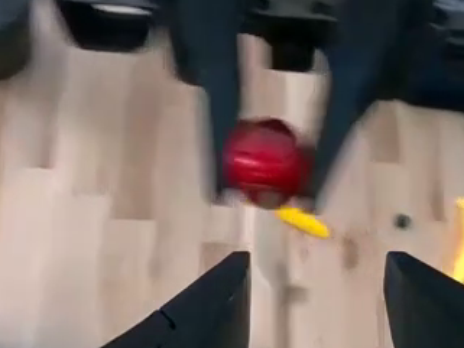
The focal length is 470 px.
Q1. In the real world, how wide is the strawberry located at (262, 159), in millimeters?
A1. 22 mm

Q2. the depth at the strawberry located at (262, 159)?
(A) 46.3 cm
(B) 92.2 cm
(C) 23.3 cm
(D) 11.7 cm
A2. D

